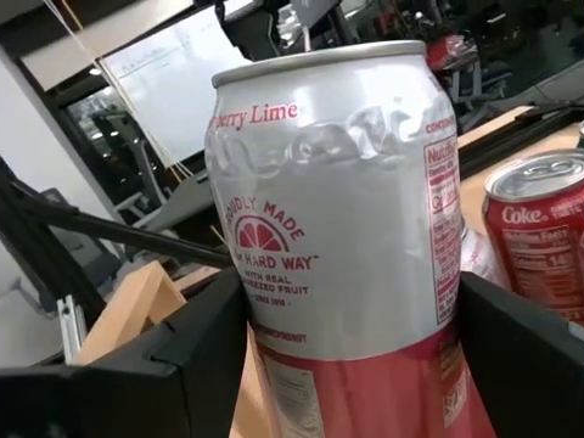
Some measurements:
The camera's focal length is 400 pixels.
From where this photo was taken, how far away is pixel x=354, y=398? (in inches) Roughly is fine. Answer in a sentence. From the viewpoint of this photo, pixel x=354, y=398 is 3 in away.
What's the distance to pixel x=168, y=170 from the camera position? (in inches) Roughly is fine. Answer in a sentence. In this image, the depth of pixel x=168, y=170 is roughly 120 in.
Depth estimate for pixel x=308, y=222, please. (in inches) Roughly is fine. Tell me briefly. Looking through the camera, pixel x=308, y=222 is about 3 in away.
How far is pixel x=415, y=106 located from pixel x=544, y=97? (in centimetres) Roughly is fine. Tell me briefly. The 3D distance between pixel x=415, y=106 and pixel x=544, y=97 comes to 391 cm.
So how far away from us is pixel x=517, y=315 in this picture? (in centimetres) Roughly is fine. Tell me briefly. The range from the camera to pixel x=517, y=315 is 7 cm.
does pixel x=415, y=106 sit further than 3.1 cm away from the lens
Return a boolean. True
